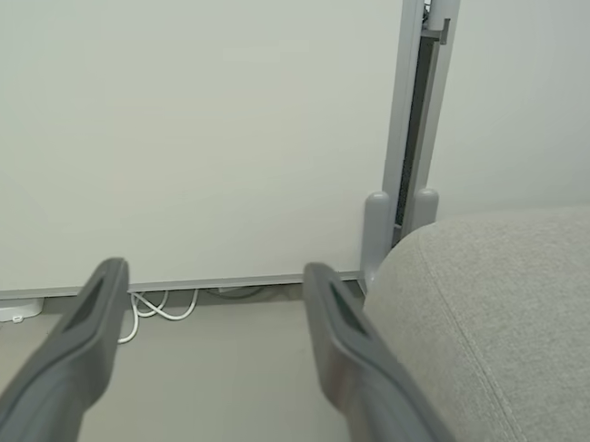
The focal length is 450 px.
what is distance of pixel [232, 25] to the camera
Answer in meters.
Roughly 0.629 m
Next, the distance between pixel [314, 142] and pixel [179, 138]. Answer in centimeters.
Roughly 21.3 cm
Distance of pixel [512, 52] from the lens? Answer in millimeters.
Roughly 699 mm
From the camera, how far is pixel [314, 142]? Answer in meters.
Roughly 0.727 m
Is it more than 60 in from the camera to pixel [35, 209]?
No
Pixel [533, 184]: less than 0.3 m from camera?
No
